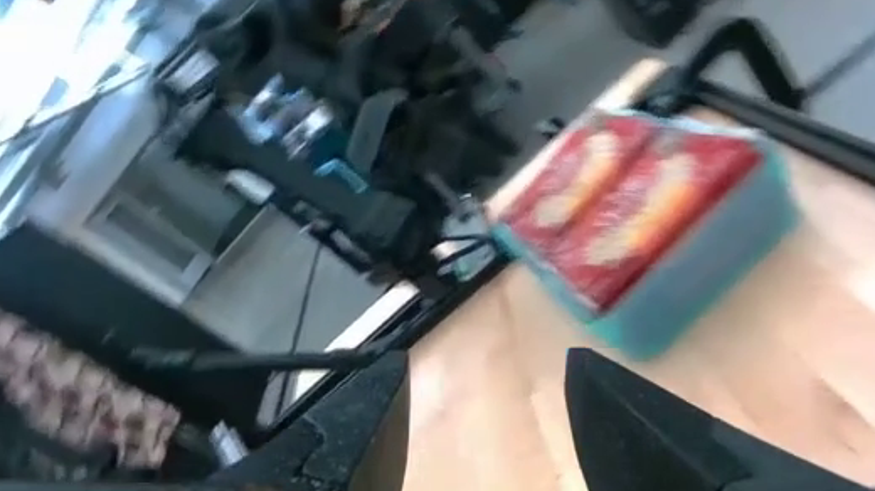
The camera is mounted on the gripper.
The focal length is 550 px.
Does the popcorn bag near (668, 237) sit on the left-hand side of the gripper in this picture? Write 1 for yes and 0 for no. 0
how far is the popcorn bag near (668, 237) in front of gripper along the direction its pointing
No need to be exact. 28 cm
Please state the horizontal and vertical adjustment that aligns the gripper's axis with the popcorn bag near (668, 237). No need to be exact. right: 16 cm; down: 5 cm
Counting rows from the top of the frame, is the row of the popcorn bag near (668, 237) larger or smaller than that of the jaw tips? smaller
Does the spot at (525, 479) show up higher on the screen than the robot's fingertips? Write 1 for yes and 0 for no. 0
